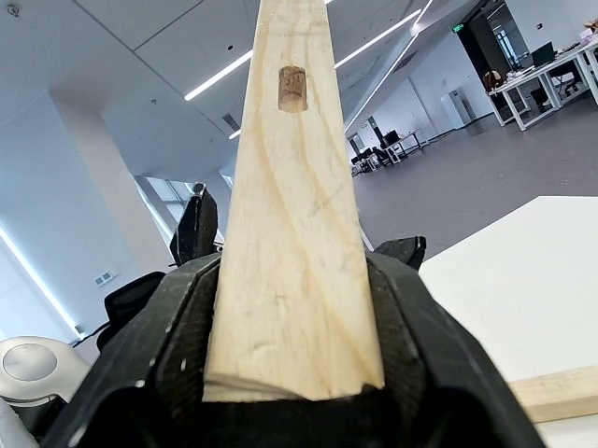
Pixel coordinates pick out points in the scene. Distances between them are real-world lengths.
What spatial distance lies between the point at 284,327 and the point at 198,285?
0.03 meters

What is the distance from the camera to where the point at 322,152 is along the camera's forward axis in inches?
3.83

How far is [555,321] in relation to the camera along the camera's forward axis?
0.34 metres

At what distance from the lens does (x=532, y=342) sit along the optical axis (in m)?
0.34

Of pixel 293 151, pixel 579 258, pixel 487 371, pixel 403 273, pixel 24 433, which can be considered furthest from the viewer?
pixel 579 258

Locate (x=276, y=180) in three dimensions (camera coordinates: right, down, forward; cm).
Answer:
(-0.6, -2.0, 9.2)

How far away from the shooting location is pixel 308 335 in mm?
68

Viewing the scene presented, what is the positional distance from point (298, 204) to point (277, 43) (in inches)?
3.30

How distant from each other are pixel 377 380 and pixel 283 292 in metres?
0.03

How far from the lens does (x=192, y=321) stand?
0.07 metres

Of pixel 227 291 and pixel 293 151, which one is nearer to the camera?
pixel 227 291

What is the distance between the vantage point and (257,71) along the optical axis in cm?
11.4

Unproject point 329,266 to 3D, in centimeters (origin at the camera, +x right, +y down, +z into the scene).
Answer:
(0.9, 0.6, 7.6)

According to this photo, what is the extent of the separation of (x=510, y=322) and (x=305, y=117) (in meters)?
0.42

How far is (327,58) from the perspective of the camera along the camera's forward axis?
0.12 meters

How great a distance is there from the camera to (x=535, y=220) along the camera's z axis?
22.01 inches

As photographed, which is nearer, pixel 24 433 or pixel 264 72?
pixel 264 72

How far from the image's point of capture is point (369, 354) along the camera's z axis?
66mm

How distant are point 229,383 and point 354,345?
0.03m

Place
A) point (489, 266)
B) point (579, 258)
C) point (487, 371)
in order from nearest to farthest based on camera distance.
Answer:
point (487, 371)
point (579, 258)
point (489, 266)

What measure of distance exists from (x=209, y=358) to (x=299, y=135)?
0.08 metres

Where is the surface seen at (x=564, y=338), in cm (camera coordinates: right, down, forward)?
(30.1, 10.7, 31.5)
